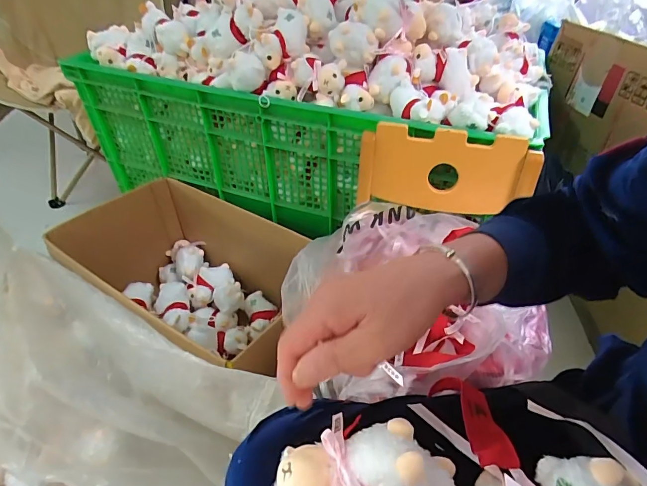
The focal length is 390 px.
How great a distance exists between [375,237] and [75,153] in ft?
3.604

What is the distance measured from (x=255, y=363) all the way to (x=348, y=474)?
358 millimetres

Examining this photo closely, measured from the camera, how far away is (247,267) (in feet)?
3.267

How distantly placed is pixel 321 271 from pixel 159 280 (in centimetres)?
57.6

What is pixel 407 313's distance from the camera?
25.2 centimetres

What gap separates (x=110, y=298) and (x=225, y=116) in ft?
1.297

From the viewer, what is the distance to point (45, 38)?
4.449 ft

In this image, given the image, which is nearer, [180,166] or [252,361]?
[252,361]

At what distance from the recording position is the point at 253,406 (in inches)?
23.25

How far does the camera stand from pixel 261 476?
31.2 centimetres

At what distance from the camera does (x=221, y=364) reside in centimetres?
57.4

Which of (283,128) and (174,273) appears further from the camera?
(174,273)

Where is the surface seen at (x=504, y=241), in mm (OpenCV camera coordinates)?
(153, -1, 321)

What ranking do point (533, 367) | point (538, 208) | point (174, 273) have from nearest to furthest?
point (538, 208) → point (533, 367) → point (174, 273)

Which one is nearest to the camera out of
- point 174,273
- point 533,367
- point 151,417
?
point 533,367

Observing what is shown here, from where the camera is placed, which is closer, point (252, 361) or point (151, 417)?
point (252, 361)

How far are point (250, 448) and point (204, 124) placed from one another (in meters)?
0.683

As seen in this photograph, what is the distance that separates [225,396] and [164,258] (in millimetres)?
566

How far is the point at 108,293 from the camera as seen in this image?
709 mm

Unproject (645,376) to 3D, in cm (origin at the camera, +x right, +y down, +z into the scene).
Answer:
(24.2, 10.0, 27.4)

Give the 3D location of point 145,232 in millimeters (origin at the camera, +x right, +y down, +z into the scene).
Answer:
(-426, -26, 997)

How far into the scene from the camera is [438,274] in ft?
0.885

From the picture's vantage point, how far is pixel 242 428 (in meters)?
0.617
